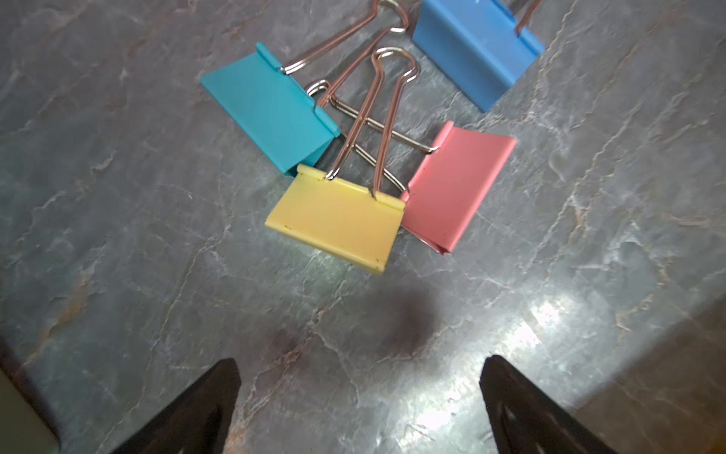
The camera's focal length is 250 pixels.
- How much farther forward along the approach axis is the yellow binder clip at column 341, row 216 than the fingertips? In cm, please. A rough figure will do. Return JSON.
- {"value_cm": 3}
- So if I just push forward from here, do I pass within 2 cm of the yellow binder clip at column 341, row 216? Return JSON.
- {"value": false}
